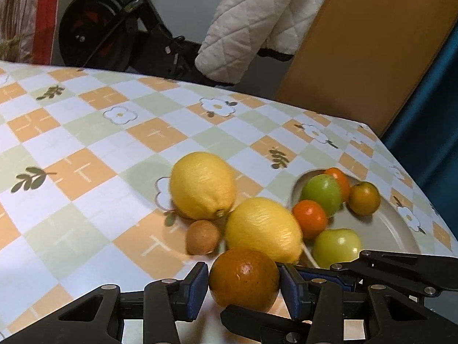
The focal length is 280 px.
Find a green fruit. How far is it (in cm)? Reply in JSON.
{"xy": [323, 190], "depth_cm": 26.9}
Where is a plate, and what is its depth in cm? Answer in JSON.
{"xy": [384, 230], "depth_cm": 32.2}
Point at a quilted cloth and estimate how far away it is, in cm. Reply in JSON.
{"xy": [270, 3], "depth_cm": 59.9}
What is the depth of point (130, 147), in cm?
27.0
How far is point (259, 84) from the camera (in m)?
1.070
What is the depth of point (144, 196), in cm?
23.6
